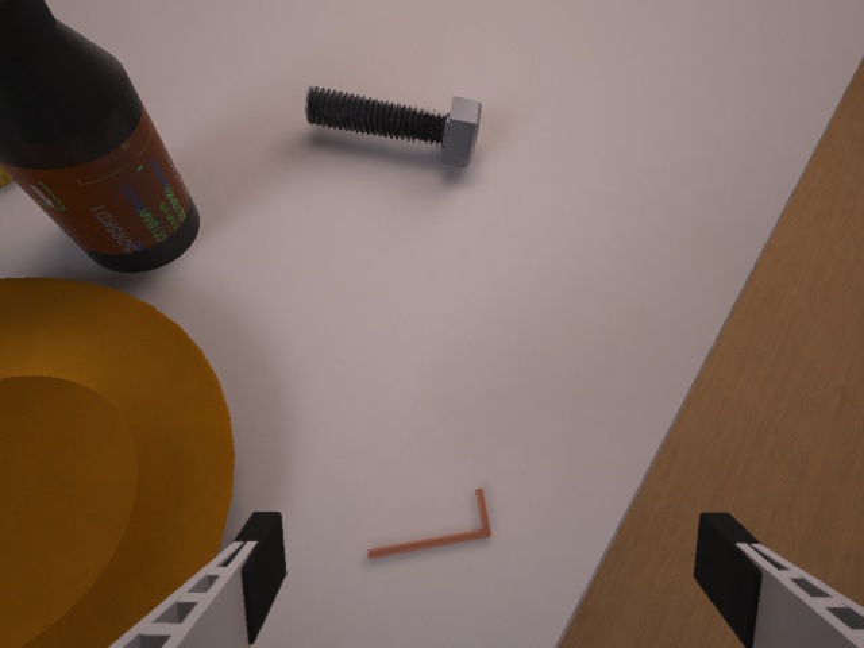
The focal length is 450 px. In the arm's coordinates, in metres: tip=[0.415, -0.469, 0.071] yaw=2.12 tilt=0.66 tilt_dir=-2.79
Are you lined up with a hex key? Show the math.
Hex key: pixel (440, 539)
Where the gripper would land if lowered straight down: (446, 545)
Error right in the picture ≈ -0.003 m
Error up in the picture ≈ 0.002 m
Picture right, in the arm's axes = (cos(yaw), sin(yaw)) = (cos(2.12), sin(2.12)) = (-0.522, 0.853)
Picture up, in the arm's axes = (-sin(yaw), cos(yaw)) = (-0.853, -0.522)
Move = error right × picture right + error up × picture up = -0.003 × (-0.522, 0.853) + 0.002 × (-0.853, -0.522) = (0.000, -0.004) m
Goal = tip + move = (0.415, -0.469) + (0.000, -0.004) = (0.415, -0.473) m
Distance to move = √(0.000² + (-0.004)²) = 0.004 m
Lined up (within 0.02 m)? 0.004 < 0.02, so yes
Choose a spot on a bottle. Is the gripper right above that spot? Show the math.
Bottle: pixel (87, 145)
Where the gripper would land if lowered straight down: (446, 545)
Error right in the picture ≈ -0.131 m
Error up in the picture ≈ 0.119 m
Picture right, in the arm's axes = (cos(yaw), sin(yaw)) = (cos(2.12), sin(2.12)) = (-0.522, 0.853)
Picture up, in the arm's axes = (-sin(yaw), cos(yaw)) = (-0.853, -0.522)
Move = error right × picture right + error up × picture up = -0.131 × (-0.522, 0.853) + 0.119 × (-0.853, -0.522) = (-0.033, -0.174) m
Goal = tip + move = (0.415, -0.469) + (-0.033, -0.174) = (0.382, -0.643) m
Distance to move = √((-0.033)² + (-0.174)²) = 0.177 m
Lined up (within 0.02 m)? 0.177 ≥ 0.02, so no
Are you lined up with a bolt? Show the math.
Bolt: pixel (400, 122)
Where the gripper would land if lowered straight down: (446, 545)
Error right in the picture ≈ -0.026 m
Error up in the picture ≈ 0.205 m
Picture right, in the arm's axes = (cos(yaw), sin(yaw)) = (cos(2.12), sin(2.12)) = (-0.522, 0.853)
Picture up, in the arm's axes = (-sin(yaw), cos(yaw)) = (-0.853, -0.522)
Move = error right × picture right + error up × picture up = -0.026 × (-0.522, 0.853) + 0.205 × (-0.853, -0.522) = (-0.161, -0.129) m
Goal = tip + move = (0.415, -0.469) + (-0.161, -0.129) = (0.254, -0.598) m
Distance to move = √((-0.161)² + (-0.129)²) = 0.206 m
Lined up (within 0.02 m)? 0.206 ≥ 0.02, so no
